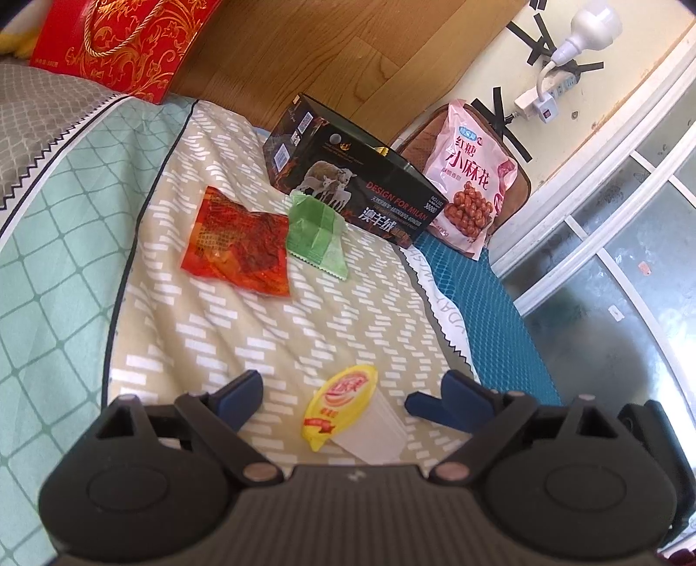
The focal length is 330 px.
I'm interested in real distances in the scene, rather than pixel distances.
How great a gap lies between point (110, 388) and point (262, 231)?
146 mm

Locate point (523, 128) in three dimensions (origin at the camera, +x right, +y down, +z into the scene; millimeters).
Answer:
(347, -356, 541)

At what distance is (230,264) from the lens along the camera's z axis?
0.603 feet

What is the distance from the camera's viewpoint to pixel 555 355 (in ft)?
1.99

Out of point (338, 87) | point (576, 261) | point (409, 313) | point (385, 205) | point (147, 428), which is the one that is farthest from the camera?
point (576, 261)

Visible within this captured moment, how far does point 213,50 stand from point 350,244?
336mm

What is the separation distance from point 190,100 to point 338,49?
215 mm

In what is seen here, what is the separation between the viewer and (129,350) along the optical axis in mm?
106

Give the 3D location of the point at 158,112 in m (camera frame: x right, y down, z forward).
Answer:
(-0.203, -0.194, 0.247)

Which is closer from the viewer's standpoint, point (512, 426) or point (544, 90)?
point (512, 426)

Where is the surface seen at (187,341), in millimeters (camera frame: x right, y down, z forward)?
(-79, 19, 138)

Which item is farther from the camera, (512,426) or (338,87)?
(338,87)

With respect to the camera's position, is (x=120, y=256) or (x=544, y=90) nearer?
(x=120, y=256)

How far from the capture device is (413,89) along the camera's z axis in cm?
42.4

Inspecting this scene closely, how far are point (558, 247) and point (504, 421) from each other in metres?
0.77

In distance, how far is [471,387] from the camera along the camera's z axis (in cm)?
11.6

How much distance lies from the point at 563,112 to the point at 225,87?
2.202 feet

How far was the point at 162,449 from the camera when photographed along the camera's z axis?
60 millimetres

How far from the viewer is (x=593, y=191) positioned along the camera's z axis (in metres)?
0.61

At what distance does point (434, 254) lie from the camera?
45.5cm

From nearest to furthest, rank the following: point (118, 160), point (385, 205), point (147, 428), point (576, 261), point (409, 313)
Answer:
point (147, 428)
point (118, 160)
point (409, 313)
point (385, 205)
point (576, 261)

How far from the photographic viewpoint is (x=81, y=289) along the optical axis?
10.5cm

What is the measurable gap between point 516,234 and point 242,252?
0.74 metres
